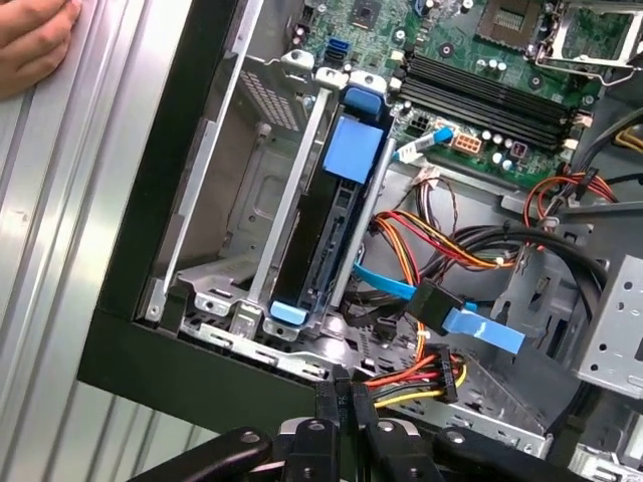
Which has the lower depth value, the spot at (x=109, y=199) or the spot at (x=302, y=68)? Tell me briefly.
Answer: The spot at (x=302, y=68), I think.
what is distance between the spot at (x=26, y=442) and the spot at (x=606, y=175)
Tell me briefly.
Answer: About 57.5 centimeters, straight-line.
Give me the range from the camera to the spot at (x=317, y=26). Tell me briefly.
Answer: Estimated at 32.3 centimeters.
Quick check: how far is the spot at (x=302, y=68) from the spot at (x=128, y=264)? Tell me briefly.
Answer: approx 12.1 centimeters
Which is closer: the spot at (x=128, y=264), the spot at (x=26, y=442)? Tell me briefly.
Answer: The spot at (x=128, y=264), it seems.
